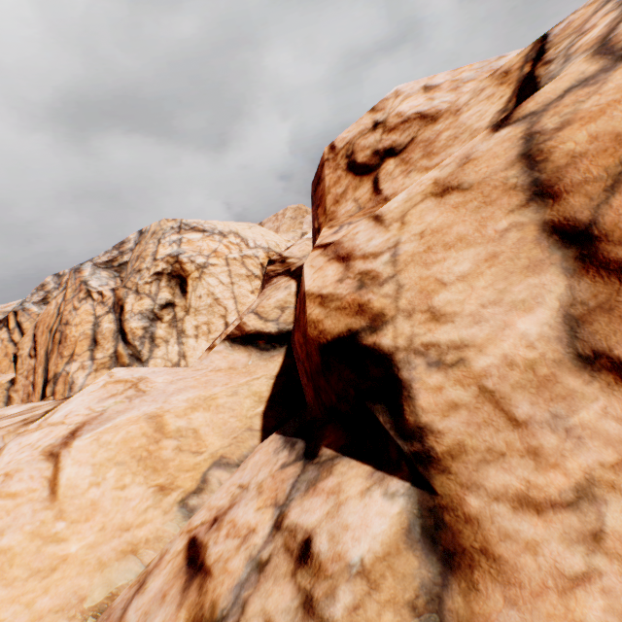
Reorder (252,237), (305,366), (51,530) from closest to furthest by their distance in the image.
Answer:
(305,366), (51,530), (252,237)

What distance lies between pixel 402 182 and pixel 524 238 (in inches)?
110

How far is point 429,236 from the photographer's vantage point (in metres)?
2.87

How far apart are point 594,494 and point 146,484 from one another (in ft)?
16.8

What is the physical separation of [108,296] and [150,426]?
1562 centimetres

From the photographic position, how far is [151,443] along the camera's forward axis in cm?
498

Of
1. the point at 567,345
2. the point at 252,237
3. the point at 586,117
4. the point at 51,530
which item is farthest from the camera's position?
the point at 252,237

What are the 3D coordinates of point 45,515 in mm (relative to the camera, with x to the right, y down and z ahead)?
(-3539, 2724, 4141)

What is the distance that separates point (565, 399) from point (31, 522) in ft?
19.9

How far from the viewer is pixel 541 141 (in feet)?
8.65

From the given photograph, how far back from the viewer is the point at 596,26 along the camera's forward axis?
3.36m

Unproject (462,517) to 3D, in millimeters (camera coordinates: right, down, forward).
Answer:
(973, 1329, 2002)

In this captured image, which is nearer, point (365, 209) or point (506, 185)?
point (506, 185)

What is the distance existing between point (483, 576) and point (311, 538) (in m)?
1.09

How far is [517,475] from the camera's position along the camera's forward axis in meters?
1.94

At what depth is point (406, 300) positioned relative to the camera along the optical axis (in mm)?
2736

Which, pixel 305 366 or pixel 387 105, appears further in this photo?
pixel 387 105

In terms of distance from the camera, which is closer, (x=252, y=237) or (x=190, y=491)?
(x=190, y=491)

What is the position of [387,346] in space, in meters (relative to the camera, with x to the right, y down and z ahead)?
(0.66, 0.31, 2.69)

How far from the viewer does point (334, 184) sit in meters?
6.35

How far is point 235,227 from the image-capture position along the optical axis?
801 inches

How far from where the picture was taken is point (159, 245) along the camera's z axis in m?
19.0

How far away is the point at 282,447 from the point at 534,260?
3.07m
